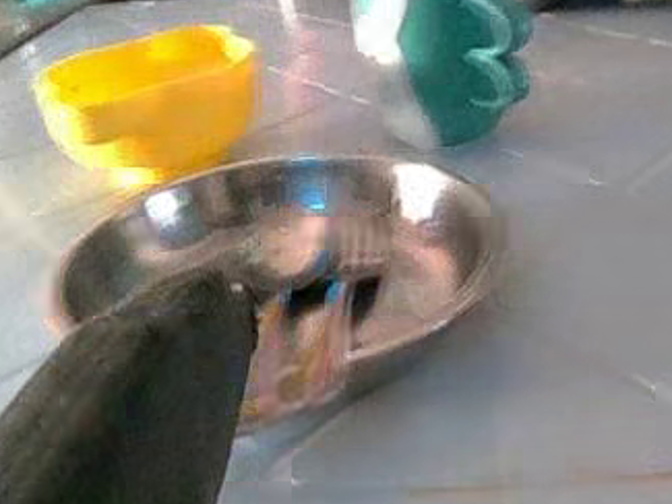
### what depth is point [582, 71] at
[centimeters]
54.2

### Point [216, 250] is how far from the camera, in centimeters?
35.2

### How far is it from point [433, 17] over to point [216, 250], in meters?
0.154

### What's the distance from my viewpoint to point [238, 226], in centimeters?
36.1

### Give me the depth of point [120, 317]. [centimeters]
8.2

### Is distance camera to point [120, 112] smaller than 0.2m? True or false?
false

